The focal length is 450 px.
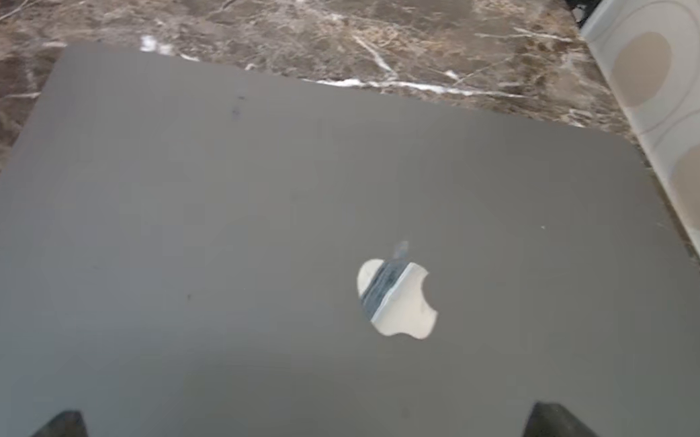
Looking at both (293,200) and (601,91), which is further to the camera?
(601,91)

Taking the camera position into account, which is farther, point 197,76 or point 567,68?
point 567,68

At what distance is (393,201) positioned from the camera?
0.204 metres

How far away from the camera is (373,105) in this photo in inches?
9.15

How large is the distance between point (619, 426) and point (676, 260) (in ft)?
0.307

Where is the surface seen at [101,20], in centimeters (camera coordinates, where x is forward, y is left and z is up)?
(22.9, 13.7, 10.1)

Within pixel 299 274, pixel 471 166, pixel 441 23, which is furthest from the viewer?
pixel 441 23

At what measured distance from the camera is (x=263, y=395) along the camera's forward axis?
149 millimetres

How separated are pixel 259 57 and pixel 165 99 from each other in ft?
0.227

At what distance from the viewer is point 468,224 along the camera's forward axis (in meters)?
0.209

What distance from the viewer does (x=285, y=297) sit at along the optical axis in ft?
0.548

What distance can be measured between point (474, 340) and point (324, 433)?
0.066m

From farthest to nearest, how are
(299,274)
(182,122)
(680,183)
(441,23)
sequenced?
1. (680,183)
2. (441,23)
3. (182,122)
4. (299,274)

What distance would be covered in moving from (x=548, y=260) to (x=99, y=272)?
18.4 cm

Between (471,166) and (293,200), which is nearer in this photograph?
(293,200)

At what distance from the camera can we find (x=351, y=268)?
0.181 m

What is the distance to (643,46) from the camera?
390 millimetres

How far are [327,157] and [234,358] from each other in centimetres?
9.2

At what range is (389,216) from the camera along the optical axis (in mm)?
199

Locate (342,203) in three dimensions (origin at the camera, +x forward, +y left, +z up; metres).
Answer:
(0.196, 0.004, 0.007)

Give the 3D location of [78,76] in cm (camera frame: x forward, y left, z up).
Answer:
(19.0, 12.3, 6.0)

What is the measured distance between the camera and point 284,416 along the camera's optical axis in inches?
5.83

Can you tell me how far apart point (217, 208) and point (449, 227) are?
10.0 centimetres
